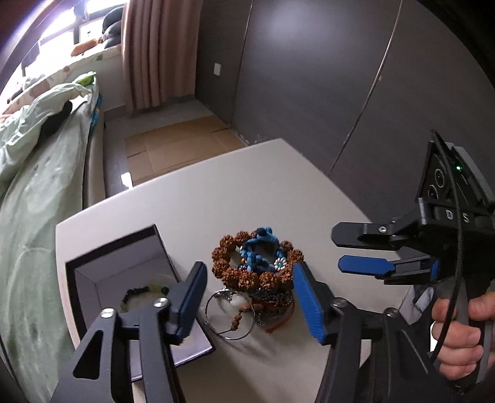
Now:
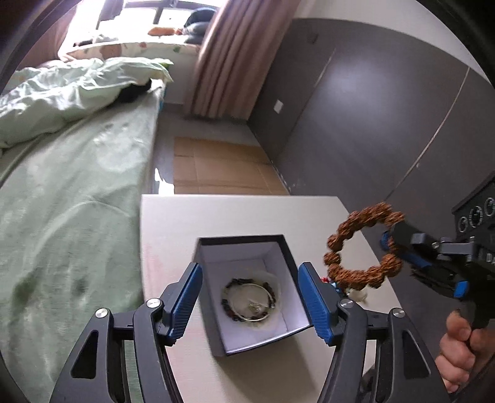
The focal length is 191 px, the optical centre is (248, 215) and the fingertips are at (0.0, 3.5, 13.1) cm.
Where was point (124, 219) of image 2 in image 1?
[48, 255]
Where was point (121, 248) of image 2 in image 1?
[49, 285]
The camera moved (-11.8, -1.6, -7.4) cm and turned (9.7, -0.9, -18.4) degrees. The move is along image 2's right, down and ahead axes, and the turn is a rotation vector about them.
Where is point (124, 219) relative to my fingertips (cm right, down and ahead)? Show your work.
In image 1: (48, 255)
Lens distortion: too large to triangulate
Depth ≈ 22.1 cm
Right of the camera ≈ -16.9 cm
Down from the camera ≈ 0.5 cm
Offset = (right, down, depth) − fingertips = (-16.9, 0.5, 22.1) − (0.0, 3.5, 13.1) = (-16.9, -3.0, 9.0) cm
Between the fingers? no
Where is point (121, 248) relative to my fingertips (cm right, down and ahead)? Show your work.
In image 1: (49, 285)
Lens distortion: too large to triangulate
Depth ≈ 19.3 cm
Right of the camera ≈ -15.6 cm
Down from the camera ≈ 4.0 cm
Offset = (right, down, depth) − fingertips = (-15.6, 4.0, 19.3) − (0.0, 3.5, 13.1) = (-15.6, 0.5, 6.2) cm
Between the fingers? no
